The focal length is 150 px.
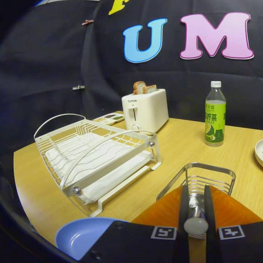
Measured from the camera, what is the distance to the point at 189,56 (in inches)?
22.07

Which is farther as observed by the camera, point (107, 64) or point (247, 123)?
point (107, 64)

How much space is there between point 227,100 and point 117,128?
1.534 feet

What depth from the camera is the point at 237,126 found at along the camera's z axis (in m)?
0.532

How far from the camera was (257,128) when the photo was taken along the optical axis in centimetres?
47.3

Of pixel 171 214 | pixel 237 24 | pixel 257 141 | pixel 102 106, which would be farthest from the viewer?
pixel 102 106

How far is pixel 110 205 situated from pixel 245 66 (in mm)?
693

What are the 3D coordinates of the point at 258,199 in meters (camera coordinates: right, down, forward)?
(0.197, 0.145, 0.162)

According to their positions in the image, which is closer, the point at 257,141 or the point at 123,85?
the point at 257,141

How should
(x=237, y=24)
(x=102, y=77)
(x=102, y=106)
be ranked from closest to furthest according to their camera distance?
1. (x=237, y=24)
2. (x=102, y=77)
3. (x=102, y=106)

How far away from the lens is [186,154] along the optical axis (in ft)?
1.211

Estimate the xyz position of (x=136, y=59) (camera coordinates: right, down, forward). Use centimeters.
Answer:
(-1.2, -44.8, 76.2)

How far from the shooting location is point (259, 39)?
0.331 meters

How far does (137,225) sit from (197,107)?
0.658 metres

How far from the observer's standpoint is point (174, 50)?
1.973 ft

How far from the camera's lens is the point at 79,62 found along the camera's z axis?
1024 millimetres

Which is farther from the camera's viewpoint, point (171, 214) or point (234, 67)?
point (234, 67)

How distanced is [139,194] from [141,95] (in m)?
0.353

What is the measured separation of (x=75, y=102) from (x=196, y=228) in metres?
1.168

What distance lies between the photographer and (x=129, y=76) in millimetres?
831

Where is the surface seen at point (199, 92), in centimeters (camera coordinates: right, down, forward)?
(29.1, -20.3, 59.6)

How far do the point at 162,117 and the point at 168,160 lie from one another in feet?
0.880

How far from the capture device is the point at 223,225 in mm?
60
